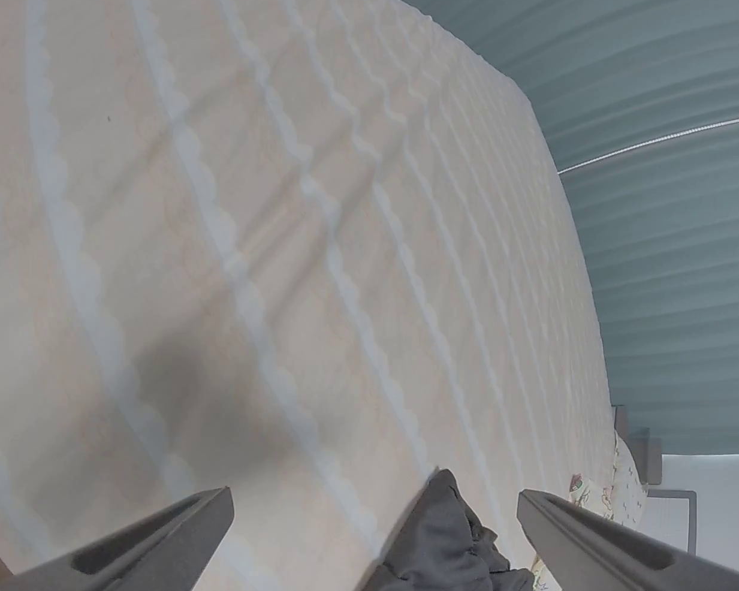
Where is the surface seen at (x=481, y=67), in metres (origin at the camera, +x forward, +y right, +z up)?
(0.666, 0.269, 0.571)

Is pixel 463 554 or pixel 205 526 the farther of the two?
pixel 463 554

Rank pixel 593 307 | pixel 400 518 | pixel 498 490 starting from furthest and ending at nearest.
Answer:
1. pixel 593 307
2. pixel 498 490
3. pixel 400 518

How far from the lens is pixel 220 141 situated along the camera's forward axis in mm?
175

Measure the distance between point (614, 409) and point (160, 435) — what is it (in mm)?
2098

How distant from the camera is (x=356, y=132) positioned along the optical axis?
266 mm

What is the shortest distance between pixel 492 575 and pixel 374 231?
0.39m

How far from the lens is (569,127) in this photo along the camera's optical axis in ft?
3.81

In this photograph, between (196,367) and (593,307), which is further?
(593,307)

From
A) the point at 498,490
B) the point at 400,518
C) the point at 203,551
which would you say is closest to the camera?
the point at 203,551

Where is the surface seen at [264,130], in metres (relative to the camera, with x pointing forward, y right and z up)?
(0.200, -0.071, 0.115)

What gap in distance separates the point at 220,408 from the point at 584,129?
5.293ft

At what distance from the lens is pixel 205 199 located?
16.2 centimetres

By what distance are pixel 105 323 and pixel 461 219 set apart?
1.147ft

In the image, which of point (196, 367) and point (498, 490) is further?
point (498, 490)

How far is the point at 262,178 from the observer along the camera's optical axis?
0.19 meters

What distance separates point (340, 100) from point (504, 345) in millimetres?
334

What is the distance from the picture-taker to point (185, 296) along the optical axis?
0.475 feet

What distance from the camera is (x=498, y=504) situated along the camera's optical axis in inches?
12.25

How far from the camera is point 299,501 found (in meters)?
0.16

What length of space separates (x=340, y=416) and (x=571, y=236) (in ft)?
3.44

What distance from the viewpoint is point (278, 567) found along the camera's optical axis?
13.5 cm

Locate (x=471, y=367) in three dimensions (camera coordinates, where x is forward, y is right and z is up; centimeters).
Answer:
(31.3, 10.8, -7.4)
